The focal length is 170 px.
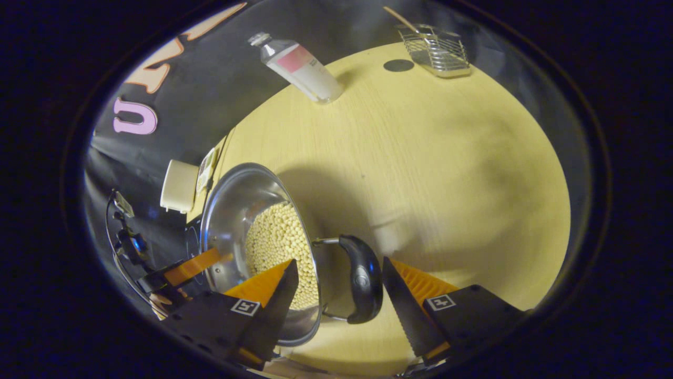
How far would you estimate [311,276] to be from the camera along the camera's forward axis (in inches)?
7.41

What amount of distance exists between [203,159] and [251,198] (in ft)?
1.907

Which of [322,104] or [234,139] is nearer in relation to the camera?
[322,104]

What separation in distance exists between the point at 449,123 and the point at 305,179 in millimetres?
203

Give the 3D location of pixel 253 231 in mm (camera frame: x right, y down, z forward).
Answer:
(-148, 76, 264)

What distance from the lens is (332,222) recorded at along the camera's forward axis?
19.4 centimetres

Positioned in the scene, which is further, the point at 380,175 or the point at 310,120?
the point at 310,120

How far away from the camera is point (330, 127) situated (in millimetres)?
230

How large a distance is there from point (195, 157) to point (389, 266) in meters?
0.808

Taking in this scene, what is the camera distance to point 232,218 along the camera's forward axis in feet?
0.846

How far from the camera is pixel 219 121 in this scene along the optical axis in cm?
39.5

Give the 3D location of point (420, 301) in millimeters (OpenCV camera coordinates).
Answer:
(46, 68, 68)

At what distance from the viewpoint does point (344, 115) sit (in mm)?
222

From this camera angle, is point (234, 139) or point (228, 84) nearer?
point (228, 84)

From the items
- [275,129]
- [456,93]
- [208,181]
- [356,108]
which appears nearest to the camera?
[456,93]

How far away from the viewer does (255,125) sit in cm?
36.3

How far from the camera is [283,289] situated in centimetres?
9.6

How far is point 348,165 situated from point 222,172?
40.7cm

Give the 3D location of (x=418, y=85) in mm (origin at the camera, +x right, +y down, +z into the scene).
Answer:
(115, -174, 170)

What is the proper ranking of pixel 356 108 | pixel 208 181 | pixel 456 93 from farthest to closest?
pixel 208 181 → pixel 356 108 → pixel 456 93

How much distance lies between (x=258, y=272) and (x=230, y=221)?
0.115 m

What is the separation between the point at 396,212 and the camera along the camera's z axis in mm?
160

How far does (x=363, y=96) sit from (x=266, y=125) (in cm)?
23.2
